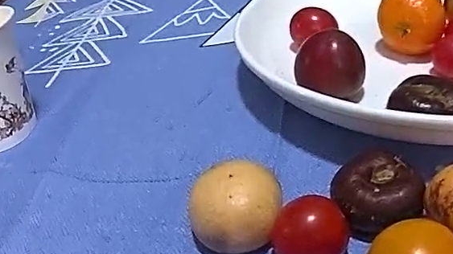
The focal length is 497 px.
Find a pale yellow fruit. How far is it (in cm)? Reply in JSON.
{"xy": [235, 206], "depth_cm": 19.9}
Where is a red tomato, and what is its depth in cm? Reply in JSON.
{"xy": [311, 231], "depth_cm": 18.6}
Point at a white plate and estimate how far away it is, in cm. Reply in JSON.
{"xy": [430, 131], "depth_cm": 21.6}
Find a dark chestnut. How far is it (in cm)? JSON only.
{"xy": [378, 190], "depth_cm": 20.3}
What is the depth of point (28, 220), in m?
0.242
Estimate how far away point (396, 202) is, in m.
0.198
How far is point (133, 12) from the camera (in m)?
0.474
